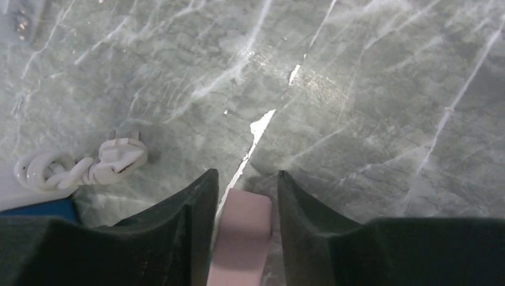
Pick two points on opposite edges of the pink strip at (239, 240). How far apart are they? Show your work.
True size ≈ 2.7 cm
Opposite edges: (216, 236), (268, 247)
Size in the image = √((268 - 216)² + (247 - 236)²) = 53 px
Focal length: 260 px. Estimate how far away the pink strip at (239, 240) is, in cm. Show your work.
Depth = focal length · true size / size in the image = 260 · 2.7 / 53 = 13.2 cm
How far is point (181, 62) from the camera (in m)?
0.182
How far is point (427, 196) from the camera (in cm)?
12.6
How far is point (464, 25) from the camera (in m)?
0.111
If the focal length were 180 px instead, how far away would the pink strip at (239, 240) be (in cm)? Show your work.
Depth = focal length · true size / size in the image = 180 · 2.7 / 53 = 9.2 cm
